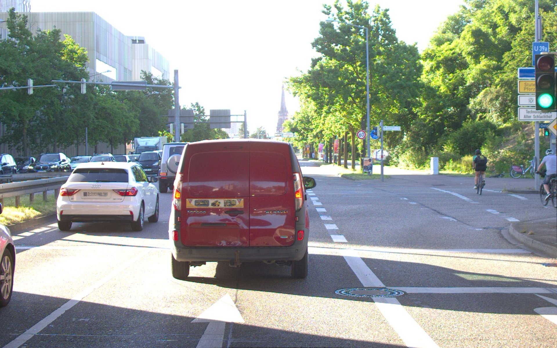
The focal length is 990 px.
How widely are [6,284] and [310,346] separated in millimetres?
3448

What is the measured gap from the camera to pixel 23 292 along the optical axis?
11254 millimetres

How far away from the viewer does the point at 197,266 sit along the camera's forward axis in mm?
12385

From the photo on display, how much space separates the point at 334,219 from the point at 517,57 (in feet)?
147

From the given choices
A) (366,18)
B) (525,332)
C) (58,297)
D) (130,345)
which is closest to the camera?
(130,345)

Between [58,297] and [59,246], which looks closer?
[58,297]

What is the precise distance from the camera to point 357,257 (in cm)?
1550

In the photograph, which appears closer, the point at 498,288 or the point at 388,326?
the point at 388,326

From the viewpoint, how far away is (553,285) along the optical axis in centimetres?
1215

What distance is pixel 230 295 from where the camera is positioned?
36.8 ft

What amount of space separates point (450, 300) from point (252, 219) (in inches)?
99.3

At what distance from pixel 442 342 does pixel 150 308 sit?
130 inches

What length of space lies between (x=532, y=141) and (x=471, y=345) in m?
59.4

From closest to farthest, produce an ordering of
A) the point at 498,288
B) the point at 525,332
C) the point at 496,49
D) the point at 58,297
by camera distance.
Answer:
the point at 525,332
the point at 58,297
the point at 498,288
the point at 496,49

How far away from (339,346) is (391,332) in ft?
2.34

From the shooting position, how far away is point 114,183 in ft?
64.4

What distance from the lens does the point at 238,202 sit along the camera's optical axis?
39.0 ft

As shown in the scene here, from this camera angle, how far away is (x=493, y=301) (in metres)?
10.8

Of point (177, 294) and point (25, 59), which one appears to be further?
point (25, 59)

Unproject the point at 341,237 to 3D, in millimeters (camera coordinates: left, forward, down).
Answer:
(-1252, 19128, 1288)

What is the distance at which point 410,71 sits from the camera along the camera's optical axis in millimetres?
65709

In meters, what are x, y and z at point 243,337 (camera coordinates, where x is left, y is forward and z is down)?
(0.28, 8.58, 1.43)

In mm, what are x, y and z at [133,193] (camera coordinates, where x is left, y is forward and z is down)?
(2850, 19781, 453)
